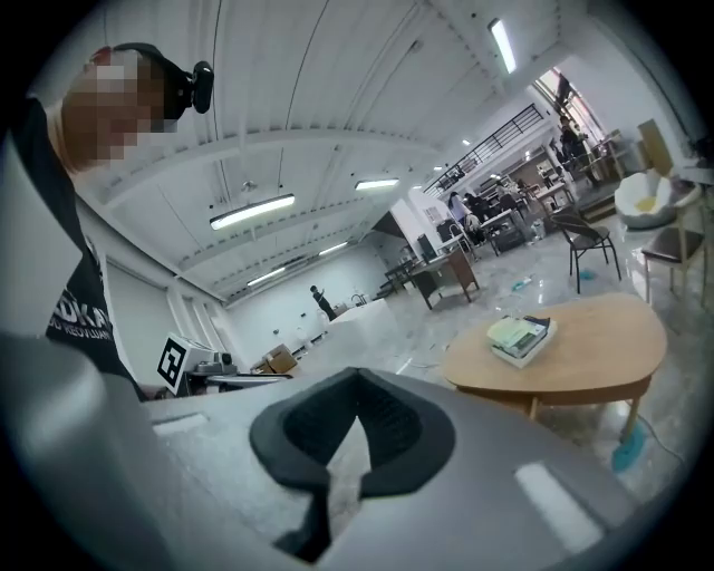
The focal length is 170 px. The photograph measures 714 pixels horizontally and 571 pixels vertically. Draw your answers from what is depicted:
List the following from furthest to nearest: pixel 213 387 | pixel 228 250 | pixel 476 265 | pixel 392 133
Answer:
pixel 476 265 > pixel 228 250 > pixel 392 133 > pixel 213 387

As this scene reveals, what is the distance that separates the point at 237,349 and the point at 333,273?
3.423 m

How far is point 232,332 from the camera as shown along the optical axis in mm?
3969

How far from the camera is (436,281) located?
282.2 centimetres

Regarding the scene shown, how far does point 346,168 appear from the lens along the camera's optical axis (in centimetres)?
267.0

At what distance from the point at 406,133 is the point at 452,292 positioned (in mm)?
3048

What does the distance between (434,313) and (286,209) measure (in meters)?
3.219

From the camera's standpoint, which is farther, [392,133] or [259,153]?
[392,133]

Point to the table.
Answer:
(591, 341)

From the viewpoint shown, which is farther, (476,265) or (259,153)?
(476,265)

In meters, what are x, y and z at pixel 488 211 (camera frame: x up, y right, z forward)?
(1.938, 3.403, 3.562)

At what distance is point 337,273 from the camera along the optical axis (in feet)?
16.635

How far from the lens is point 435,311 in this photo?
261.8 cm

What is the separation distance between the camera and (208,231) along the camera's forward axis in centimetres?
205.6

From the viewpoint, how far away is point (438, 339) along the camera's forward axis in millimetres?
1834

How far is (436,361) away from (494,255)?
3.315 metres

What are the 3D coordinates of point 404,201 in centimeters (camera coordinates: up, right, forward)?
(251.6, 138.6, 464.7)

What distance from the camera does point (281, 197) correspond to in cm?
206.0
